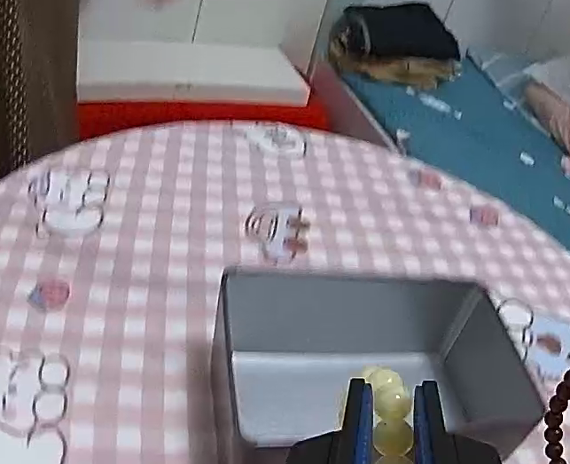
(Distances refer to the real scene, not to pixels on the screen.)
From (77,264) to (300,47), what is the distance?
4.675 feet

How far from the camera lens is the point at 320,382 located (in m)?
0.297

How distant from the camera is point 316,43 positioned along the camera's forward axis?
1611 millimetres

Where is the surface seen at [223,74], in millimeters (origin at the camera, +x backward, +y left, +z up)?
(-1372, 168, 406)

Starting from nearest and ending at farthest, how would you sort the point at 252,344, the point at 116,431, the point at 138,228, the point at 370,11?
the point at 116,431
the point at 252,344
the point at 138,228
the point at 370,11

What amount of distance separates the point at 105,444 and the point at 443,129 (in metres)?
1.205

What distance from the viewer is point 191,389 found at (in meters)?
0.282

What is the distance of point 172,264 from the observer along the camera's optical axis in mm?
352

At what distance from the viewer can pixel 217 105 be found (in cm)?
133.1

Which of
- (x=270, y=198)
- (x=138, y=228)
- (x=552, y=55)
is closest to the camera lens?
(x=138, y=228)

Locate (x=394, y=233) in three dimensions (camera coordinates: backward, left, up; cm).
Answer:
(-42.4, -8.6, -0.1)

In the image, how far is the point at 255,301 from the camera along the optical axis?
0.274m

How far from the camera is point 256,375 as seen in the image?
0.967 feet

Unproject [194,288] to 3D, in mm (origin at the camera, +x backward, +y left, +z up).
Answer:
(-339, 57, -35)

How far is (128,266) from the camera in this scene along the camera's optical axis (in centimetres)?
34.3

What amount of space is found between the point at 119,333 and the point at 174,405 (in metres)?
0.057

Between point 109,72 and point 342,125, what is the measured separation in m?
0.636

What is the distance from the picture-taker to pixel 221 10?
1479mm

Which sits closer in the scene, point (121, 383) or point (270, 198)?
point (121, 383)

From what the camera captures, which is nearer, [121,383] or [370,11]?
[121,383]

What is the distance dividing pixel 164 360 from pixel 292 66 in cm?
131.4

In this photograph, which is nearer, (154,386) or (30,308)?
(154,386)

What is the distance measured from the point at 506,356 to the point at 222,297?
14.6 centimetres
